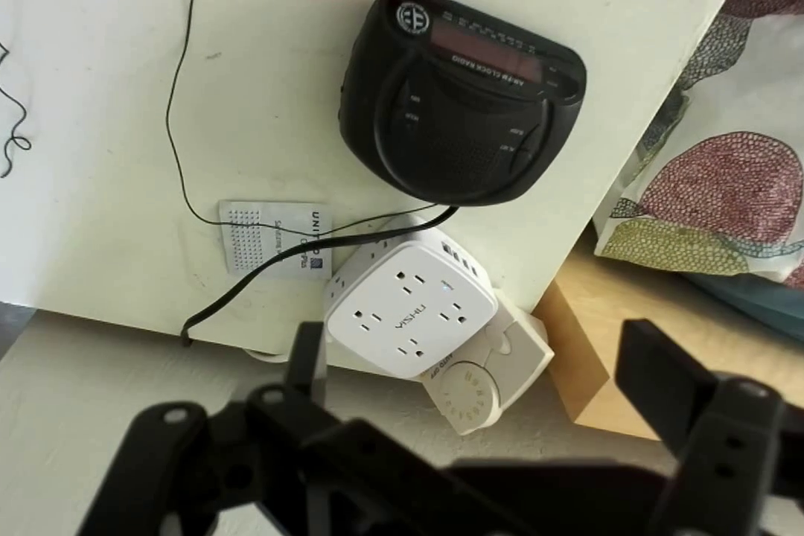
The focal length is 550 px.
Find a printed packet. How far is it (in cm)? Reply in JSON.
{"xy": [265, 241], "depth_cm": 39.7}
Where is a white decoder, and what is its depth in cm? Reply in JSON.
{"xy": [411, 310], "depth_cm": 39.1}
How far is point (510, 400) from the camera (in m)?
0.41
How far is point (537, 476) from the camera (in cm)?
9.3
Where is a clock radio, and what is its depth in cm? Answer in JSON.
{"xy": [461, 134], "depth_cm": 30.7}
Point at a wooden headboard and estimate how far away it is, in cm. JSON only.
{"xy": [599, 328], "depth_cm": 43.3}
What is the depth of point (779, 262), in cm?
44.9
